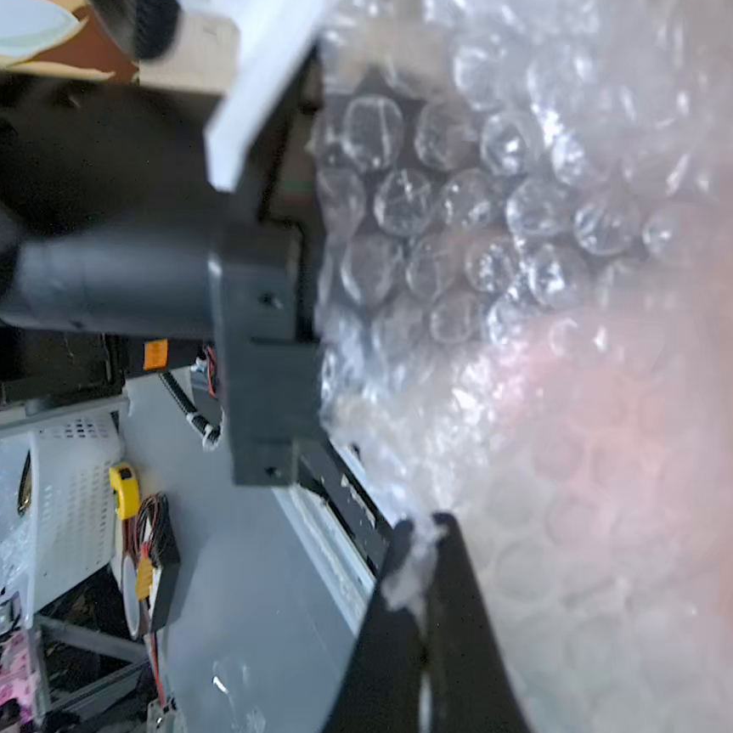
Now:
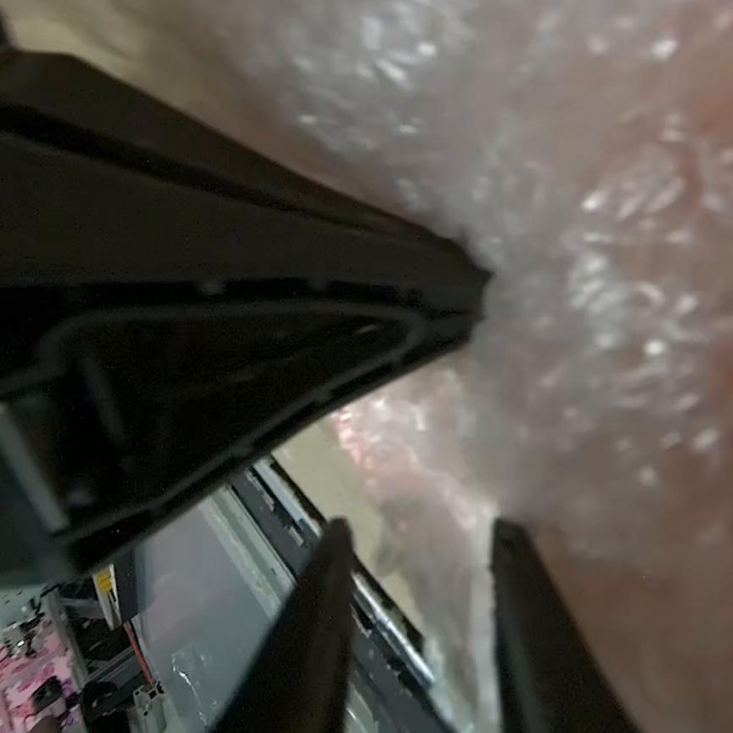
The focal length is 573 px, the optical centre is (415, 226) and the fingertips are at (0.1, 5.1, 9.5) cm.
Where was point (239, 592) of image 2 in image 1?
[317, 605]
